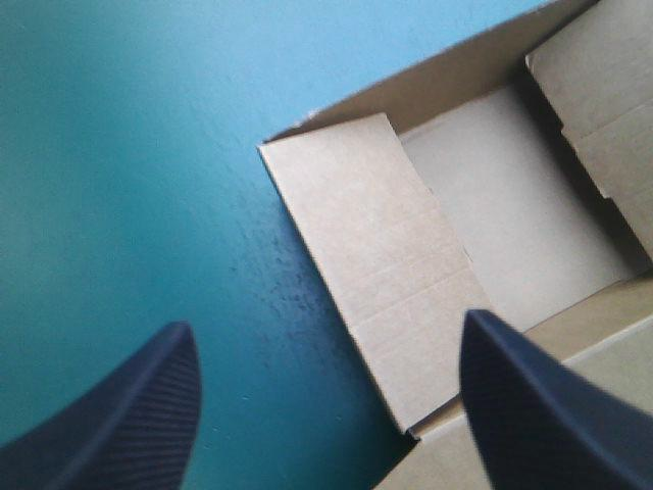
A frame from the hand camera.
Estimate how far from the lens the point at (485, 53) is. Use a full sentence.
From the lens, the point at (485, 53) is about 32.9 cm away.
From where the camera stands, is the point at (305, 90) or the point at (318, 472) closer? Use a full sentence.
Comparing the point at (305, 90) with the point at (318, 472), the nearer to the camera is the point at (318, 472).
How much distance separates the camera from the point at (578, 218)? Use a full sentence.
The distance between the lens and the point at (578, 218) is 39.4 cm.
